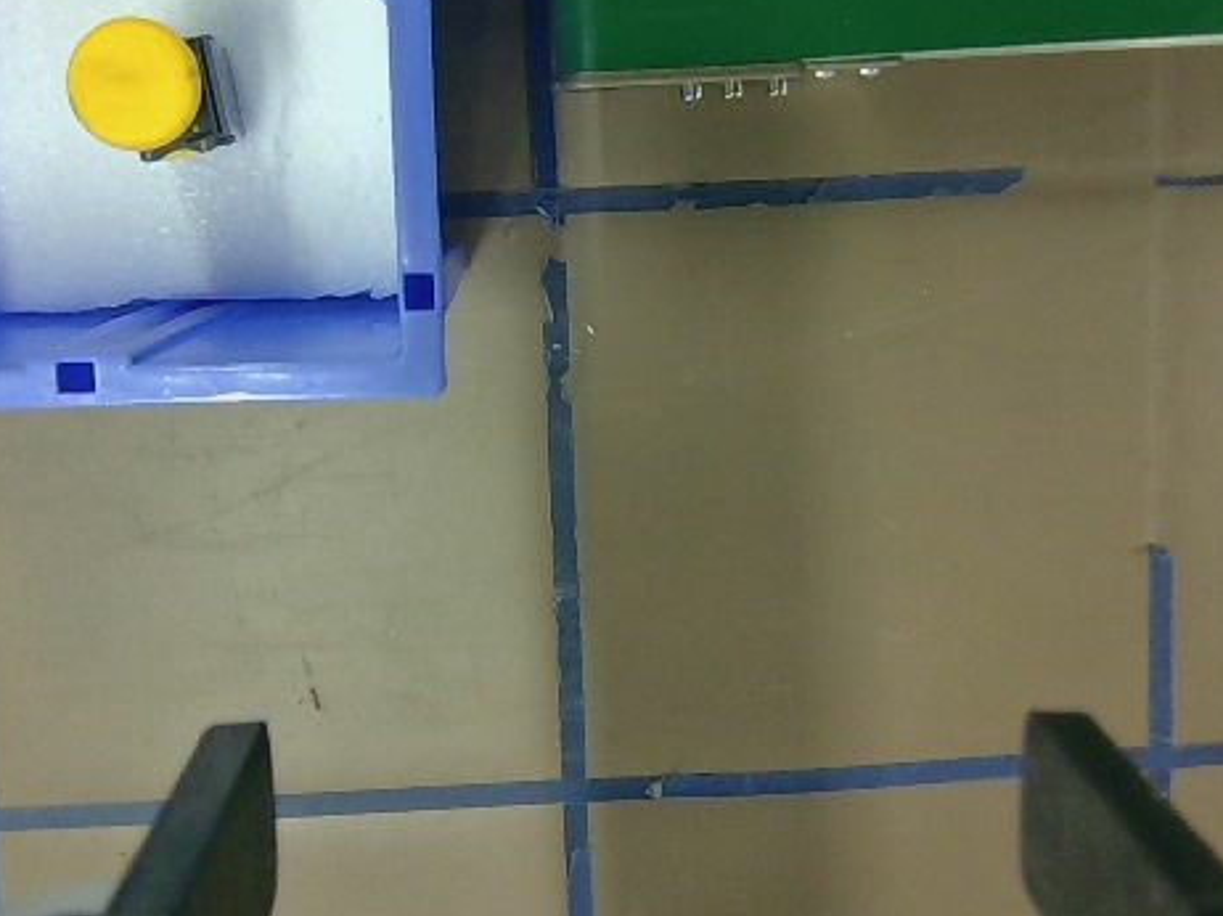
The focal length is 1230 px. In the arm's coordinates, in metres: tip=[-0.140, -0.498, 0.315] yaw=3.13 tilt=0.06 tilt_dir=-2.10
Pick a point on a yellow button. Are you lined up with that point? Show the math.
Yellow button: pixel (131, 78)
Spot straight below the gripper: (554, 405)
Gap right in the picture ≈ -0.126 m
Gap up in the picture ≈ 0.115 m
Picture right, in the arm's axes = (cos(yaw), sin(yaw)) = (cos(3.13), sin(3.13)) = (-1.000, 0.012)
Picture up, in the arm's axes = (-sin(yaw), cos(yaw)) = (-0.012, -1.000)
Move = gap right * picture right + gap up * picture up = -0.126 * (-1.000, 0.012) + 0.115 * (-0.012, -1.000) = (0.125, -0.117) m
Goal = tip + move = (-0.140, -0.498) + (0.125, -0.117) = (-0.015, -0.615) m
Distance to move = sqrt(0.125^2 + (-0.117)^2) = 0.171 m
Lined up (within 0.02 m)? 0.171 >= 0.02, so no
